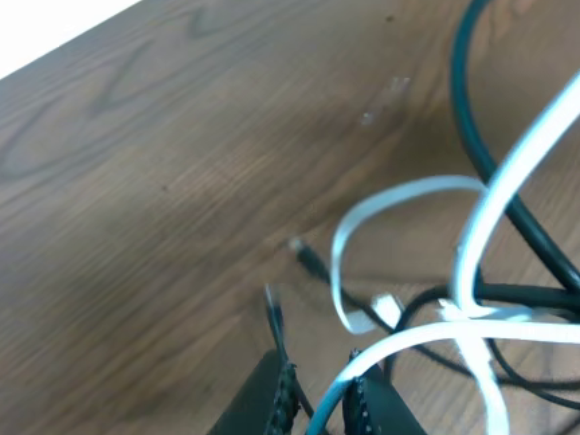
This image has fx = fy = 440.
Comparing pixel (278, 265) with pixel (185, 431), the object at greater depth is pixel (278, 265).
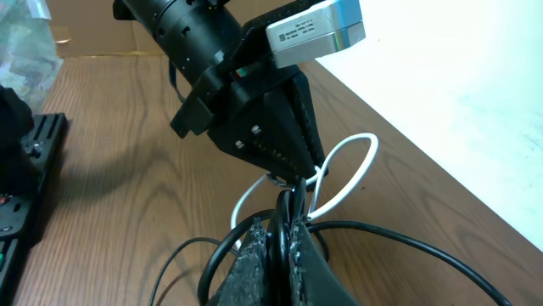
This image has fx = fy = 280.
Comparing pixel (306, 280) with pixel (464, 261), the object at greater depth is pixel (464, 261).
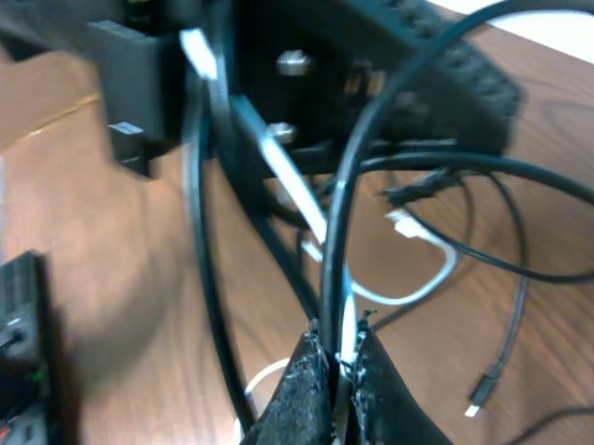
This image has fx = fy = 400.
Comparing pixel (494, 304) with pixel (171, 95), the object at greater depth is pixel (494, 304).
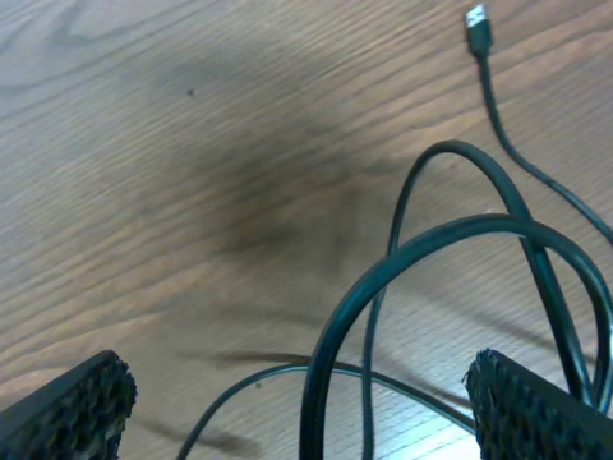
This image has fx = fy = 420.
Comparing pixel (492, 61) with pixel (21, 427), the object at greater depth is pixel (492, 61).
